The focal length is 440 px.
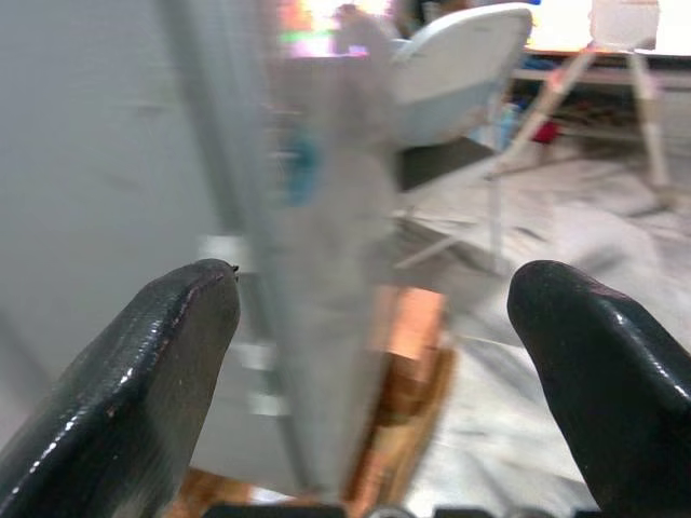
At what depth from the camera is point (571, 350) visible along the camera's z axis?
3.13 inches

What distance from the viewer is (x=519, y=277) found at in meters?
0.102

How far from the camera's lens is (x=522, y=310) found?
9.8 centimetres

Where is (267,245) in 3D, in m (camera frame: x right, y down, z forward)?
(-0.062, -0.009, 0.351)

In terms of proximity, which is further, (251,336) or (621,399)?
(251,336)

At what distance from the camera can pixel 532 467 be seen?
0.867 meters

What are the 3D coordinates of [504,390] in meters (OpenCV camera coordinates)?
(0.362, 0.305, 1.008)

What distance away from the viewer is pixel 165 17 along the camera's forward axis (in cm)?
26.0

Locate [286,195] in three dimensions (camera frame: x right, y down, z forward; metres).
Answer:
(-0.047, -0.048, 0.350)

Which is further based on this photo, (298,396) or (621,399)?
(298,396)

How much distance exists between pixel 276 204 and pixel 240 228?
0.034 m

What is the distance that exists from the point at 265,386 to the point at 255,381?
12 mm

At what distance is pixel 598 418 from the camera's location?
0.234 feet

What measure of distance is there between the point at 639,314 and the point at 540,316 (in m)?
0.021

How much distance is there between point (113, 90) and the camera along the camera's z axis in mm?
303

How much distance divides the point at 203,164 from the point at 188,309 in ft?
0.865

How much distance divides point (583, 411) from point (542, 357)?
1.6 centimetres

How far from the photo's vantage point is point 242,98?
11.42 inches

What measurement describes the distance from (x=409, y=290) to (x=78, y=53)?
31.87 inches

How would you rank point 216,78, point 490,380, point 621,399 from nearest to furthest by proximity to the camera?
point 621,399, point 216,78, point 490,380

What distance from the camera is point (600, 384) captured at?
71 mm

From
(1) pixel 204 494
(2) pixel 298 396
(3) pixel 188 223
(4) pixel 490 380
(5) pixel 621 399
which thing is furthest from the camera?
(4) pixel 490 380
